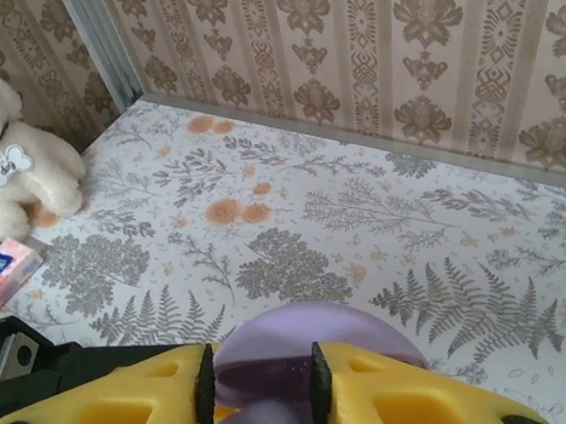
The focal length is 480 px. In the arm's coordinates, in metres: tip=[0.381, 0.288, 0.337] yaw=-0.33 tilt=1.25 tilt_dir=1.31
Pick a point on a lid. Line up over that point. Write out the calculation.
Lid: pixel (263, 361)
Going straight down, the gripper lands at: (264, 367)
Error right in the image ≈ 0.001 m
Error up in the image ≈ 0.001 m
Image right, in the arm's axes = (cos(yaw), sin(yaw)) = (cos(-0.33), sin(-0.33)) = (0.946, -0.324)
Image up, in the arm's axes = (-sin(yaw), cos(yaw)) = (0.324, 0.946)
Move = error right × image right + error up × image up = 0.001 × (0.946, -0.324) + 0.001 × (0.324, 0.946) = (0.001, 0.001) m
New position = tip + move = (0.381, 0.288) + (0.001, 0.001) = (0.382, 0.289) m
Length of the move = √(0.001² + 0.001²) = 0.001 m
Already lined up (within 0.02 m)? 0.001 < 0.02, so yes
